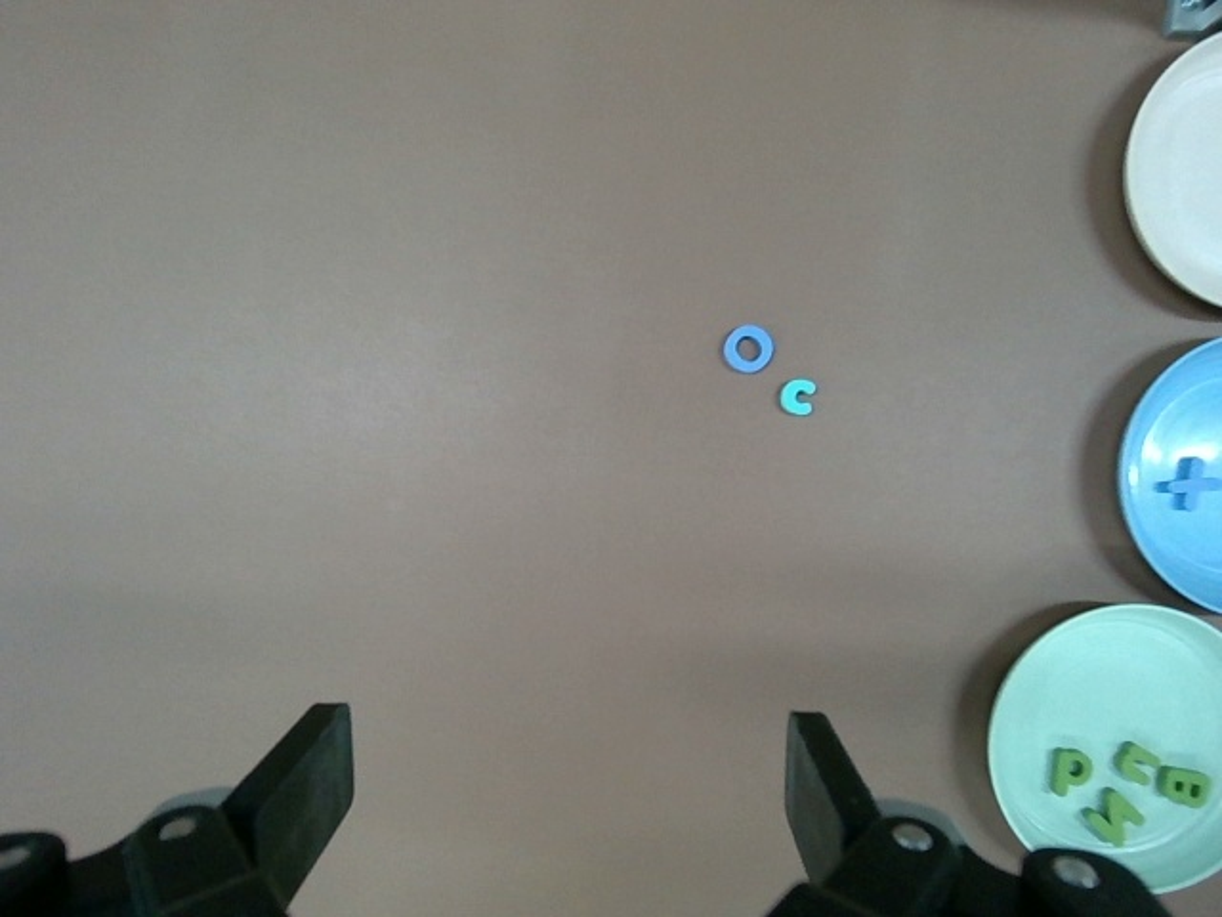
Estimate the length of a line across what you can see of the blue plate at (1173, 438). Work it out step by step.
Physical size: about 14.8 cm
Edge pixels: (1170, 367), (1170, 583)
Size in pixels = 583 - 367 = 216 px
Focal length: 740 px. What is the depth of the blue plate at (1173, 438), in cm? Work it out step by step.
Distance from the camera = focal length * physical size / size in pixels = 740 * 14.8 / 216 = 50.7 cm
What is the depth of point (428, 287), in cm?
52.1
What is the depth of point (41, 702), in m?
0.522
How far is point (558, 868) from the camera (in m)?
0.523
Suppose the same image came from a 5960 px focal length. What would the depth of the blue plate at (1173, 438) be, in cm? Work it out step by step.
Distance from the camera = focal length * physical size / size in pixels = 5960 * 14.8 / 216 = 408.4 cm
